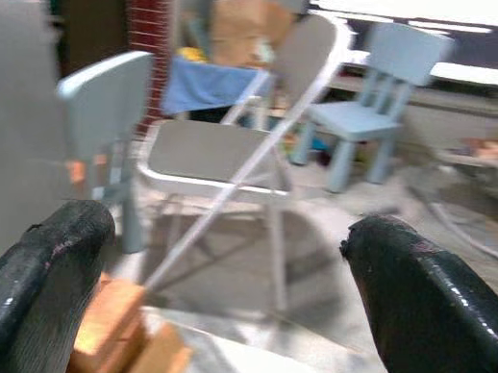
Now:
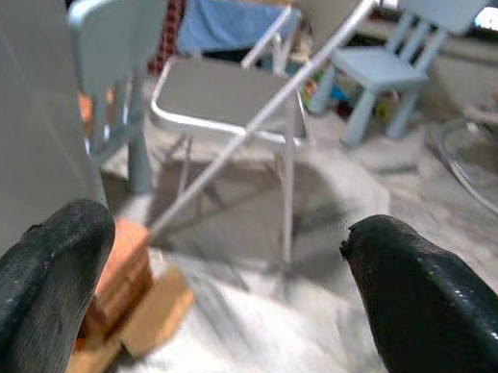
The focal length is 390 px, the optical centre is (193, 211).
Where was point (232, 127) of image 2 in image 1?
[218, 182]
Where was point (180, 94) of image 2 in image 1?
[168, 154]
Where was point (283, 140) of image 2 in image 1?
[269, 191]
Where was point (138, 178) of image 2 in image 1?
[131, 236]
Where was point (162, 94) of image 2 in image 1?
[151, 154]
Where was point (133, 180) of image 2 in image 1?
[125, 239]
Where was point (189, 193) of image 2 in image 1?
[181, 247]
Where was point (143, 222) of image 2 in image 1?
[137, 280]
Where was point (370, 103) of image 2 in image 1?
[349, 152]
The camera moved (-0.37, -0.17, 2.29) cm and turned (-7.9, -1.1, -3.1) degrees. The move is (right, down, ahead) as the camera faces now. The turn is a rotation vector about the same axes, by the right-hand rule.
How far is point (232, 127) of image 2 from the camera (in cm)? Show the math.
Match in image 1: (218, 182)
Lens distortion: small
Without the rotation = (218, 182) rotated by (7.9, 1.1, 3.1) degrees = (229, 129)
Shift in x = 229 − 232 = -3 px, too small to triangulate
Estimated depth ≈ 81.4 cm
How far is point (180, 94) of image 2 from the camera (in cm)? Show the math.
Match in image 1: (168, 154)
Lens distortion: small
Without the rotation = (168, 154) rotated by (7.9, 1.1, 3.1) degrees = (180, 97)
Shift in y = 97 − 94 = 3 px, too small to triangulate
Estimated depth ≈ 88.4 cm
